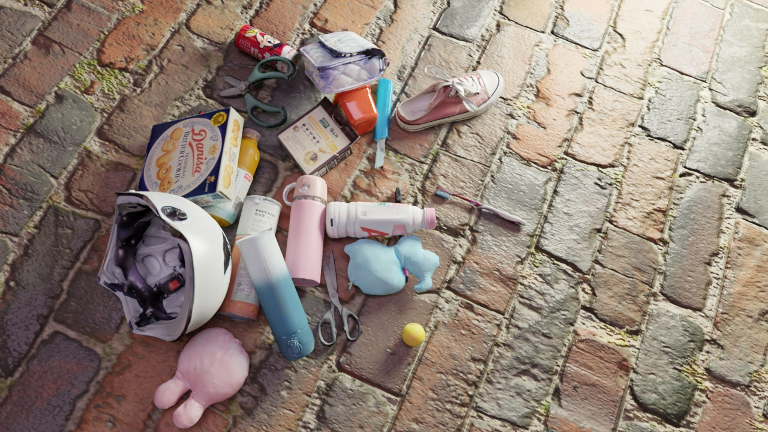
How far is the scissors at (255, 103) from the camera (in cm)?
109.9
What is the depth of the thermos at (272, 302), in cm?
91.6
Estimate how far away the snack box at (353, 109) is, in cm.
107.9
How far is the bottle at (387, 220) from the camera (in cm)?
100.5
